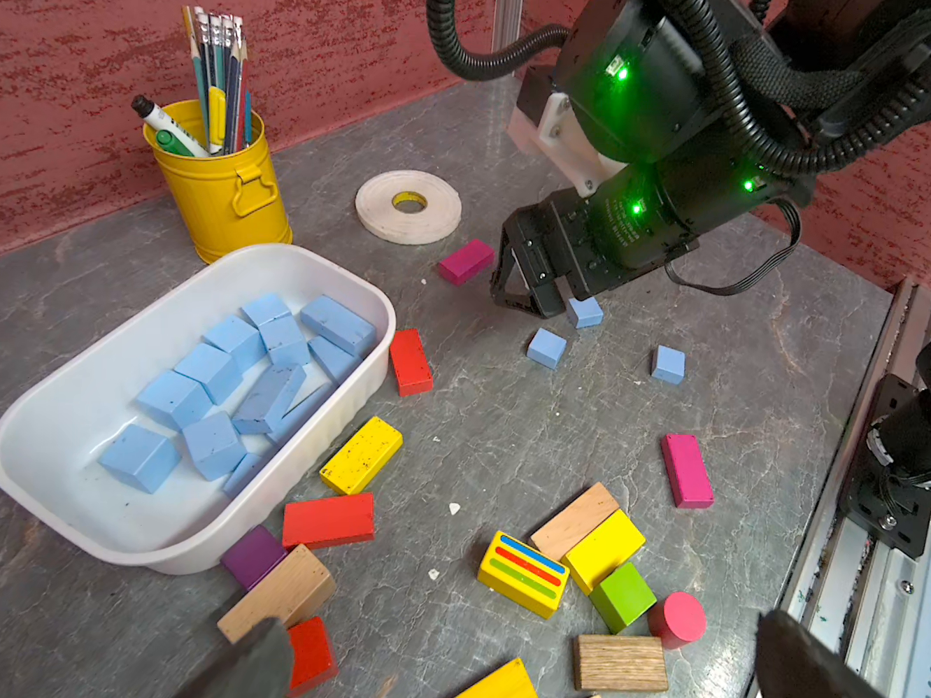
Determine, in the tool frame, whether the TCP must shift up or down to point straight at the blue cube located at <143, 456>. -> down
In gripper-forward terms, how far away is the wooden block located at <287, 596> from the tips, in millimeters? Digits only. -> 139
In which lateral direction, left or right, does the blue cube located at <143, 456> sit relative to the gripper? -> left
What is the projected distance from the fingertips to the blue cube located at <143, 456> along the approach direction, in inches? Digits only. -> 8.0
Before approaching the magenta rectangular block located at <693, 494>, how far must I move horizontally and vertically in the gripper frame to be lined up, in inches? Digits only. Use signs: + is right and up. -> 5.6, -7.0
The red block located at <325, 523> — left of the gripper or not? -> yes
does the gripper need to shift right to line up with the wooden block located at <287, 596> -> no
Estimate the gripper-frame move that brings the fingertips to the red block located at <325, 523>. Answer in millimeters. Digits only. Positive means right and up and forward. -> -140, -155, 191
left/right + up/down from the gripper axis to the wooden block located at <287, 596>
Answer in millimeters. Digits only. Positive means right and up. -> -146, -161
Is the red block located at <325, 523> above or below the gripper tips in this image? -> above
